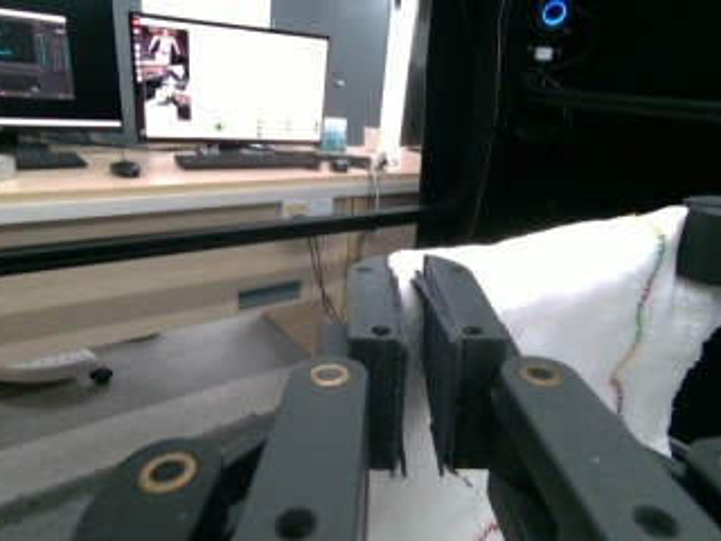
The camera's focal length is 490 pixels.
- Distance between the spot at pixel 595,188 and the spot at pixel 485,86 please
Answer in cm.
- 38.6 cm
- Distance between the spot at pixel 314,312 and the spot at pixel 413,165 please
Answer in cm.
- 64.1 cm
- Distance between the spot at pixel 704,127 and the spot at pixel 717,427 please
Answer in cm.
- 65.0 cm
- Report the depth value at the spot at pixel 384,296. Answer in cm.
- 9.3 cm
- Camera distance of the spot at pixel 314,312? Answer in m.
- 1.797 m
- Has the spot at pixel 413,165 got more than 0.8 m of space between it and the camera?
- Yes
